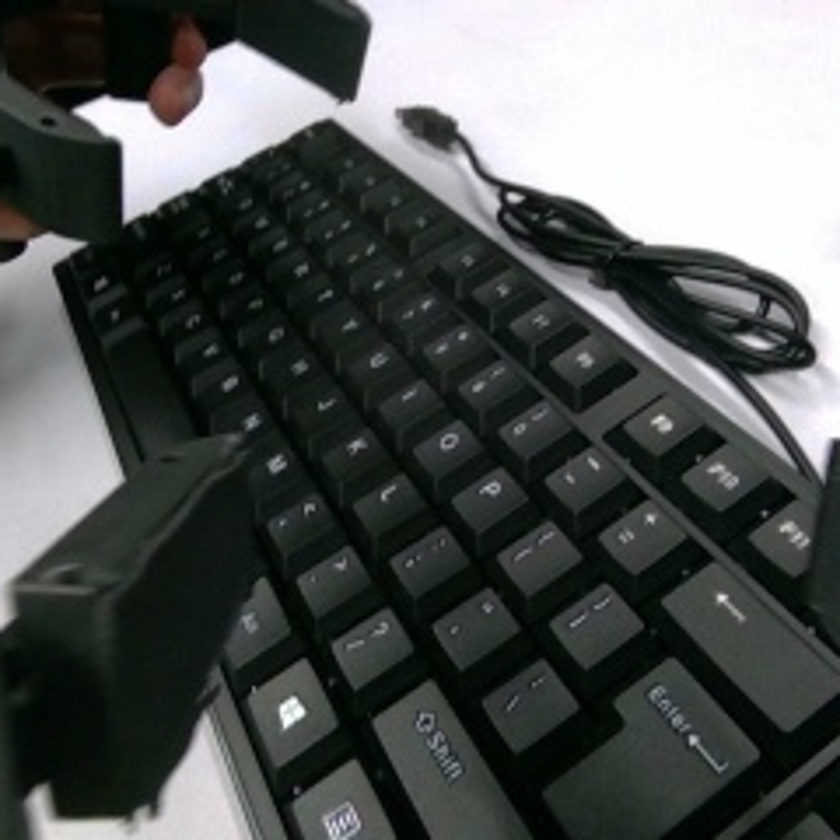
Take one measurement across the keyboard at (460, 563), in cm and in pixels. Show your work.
Actual span ≈ 12.3 cm
Edge pixels: (221, 673), (742, 434)
Span in the image = √((742 - 221)² + (673 - 434)²) = 573 px
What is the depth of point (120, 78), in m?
0.21
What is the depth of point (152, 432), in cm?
21.3
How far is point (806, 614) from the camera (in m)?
0.14
